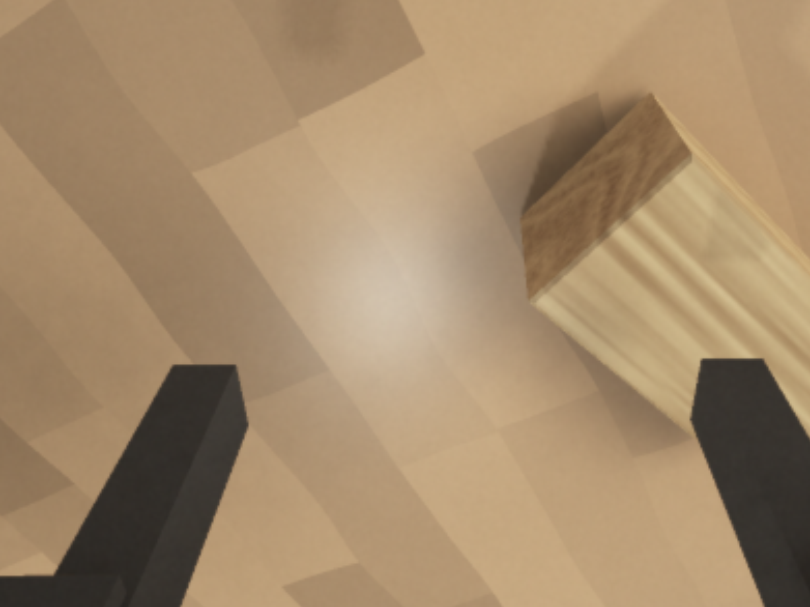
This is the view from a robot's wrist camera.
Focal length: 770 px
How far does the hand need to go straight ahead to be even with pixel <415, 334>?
80mm ahead.
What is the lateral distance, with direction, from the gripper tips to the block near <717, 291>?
About 56mm to the right, I think.
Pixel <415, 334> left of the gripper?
yes
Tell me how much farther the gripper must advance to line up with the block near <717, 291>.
Around 30mm forward.
